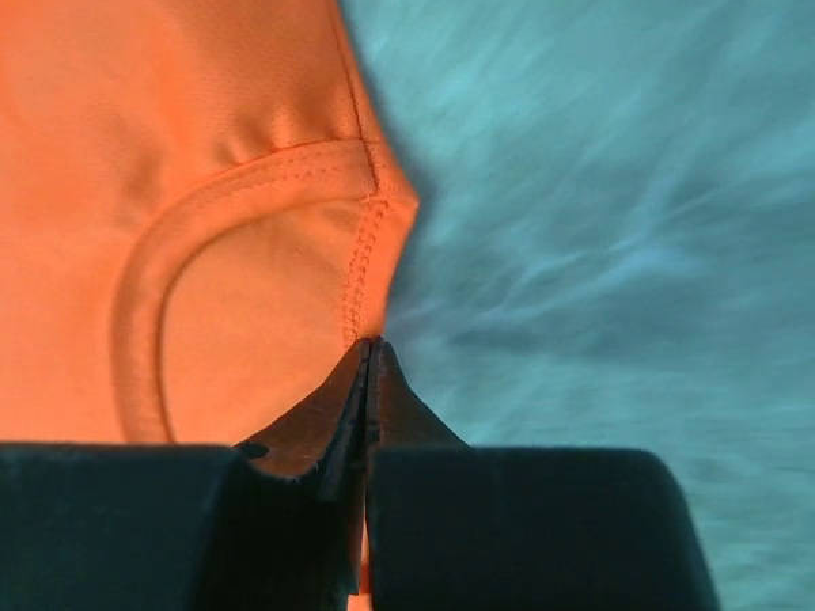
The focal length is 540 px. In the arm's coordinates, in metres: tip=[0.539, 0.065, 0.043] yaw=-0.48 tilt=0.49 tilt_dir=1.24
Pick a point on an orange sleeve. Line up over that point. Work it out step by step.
Orange sleeve: at (182, 204)
Where the gripper would land: (377, 329)
Gap right in the image ≈ -0.057 m
Gap up in the image ≈ 0.037 m
Image right, in the arm's axes = (cos(yaw), sin(yaw)) = (cos(-0.48), sin(-0.48)) = (0.887, -0.462)
Image up, in the arm's axes = (-sin(yaw), cos(yaw)) = (0.462, 0.887)
Move = gap right × image right + gap up × image up = -0.057 × (0.887, -0.462) + 0.037 × (0.462, 0.887) = (-0.033, 0.059) m
New position = tip + move = (0.539, 0.065) + (-0.033, 0.059) = (0.506, 0.124) m
Distance to move = √((-0.033)² + 0.059²) = 0.068 m
Lined up to begin with (within 0.02 m)? 0.068 ≥ 0.02, so no
